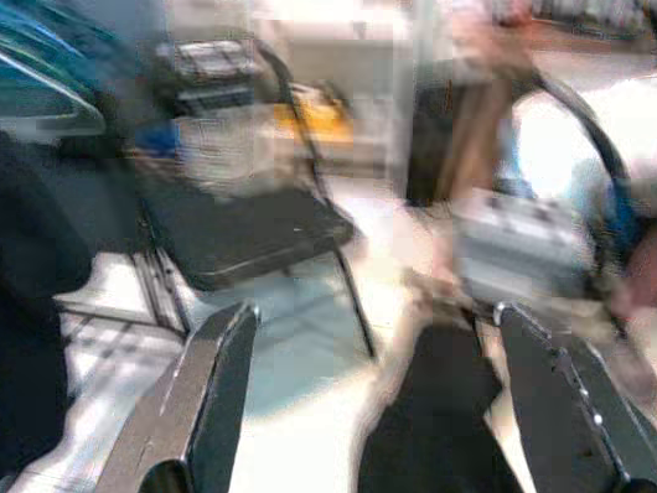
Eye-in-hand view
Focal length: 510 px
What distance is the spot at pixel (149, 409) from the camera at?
Roughly 7.3 cm.

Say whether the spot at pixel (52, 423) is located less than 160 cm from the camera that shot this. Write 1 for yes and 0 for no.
1

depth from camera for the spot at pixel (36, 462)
Roughly 72.5 cm.

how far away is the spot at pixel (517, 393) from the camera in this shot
Roughly 9.7 cm.

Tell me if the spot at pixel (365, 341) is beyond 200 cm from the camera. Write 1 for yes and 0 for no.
0

